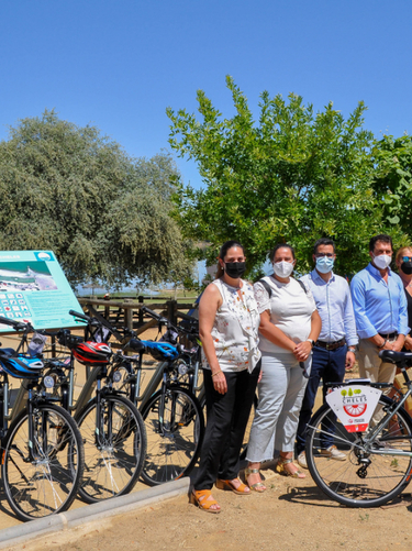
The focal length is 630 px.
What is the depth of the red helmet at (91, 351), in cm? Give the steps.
Endpoints: (72, 352), (112, 352)
True size ~ 28.5 cm
Apparent size = 112 - 72 = 40 px
Distance from the camera = focal length * true size / apparent size = 630 * 28.5 / 40 = 448.9 cm
